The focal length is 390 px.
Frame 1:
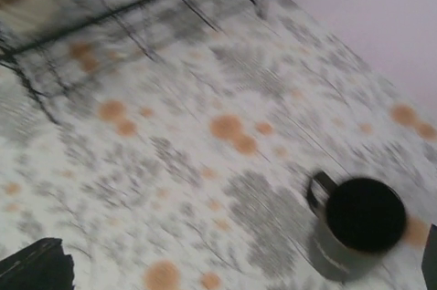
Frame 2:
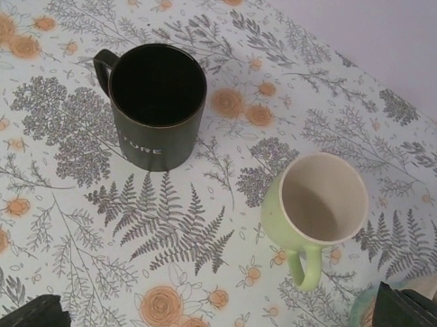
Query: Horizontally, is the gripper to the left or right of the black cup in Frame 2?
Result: right
